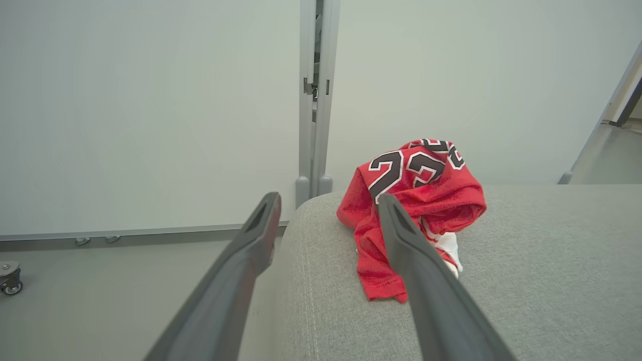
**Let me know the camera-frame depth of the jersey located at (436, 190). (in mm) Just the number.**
239

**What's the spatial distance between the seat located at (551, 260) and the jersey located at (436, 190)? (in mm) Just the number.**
188

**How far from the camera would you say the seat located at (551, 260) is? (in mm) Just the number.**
282

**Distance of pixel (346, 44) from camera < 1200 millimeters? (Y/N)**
Y

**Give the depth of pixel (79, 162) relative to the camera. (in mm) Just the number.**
573

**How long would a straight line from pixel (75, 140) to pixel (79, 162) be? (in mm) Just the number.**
59

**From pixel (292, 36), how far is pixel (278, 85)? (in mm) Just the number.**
110

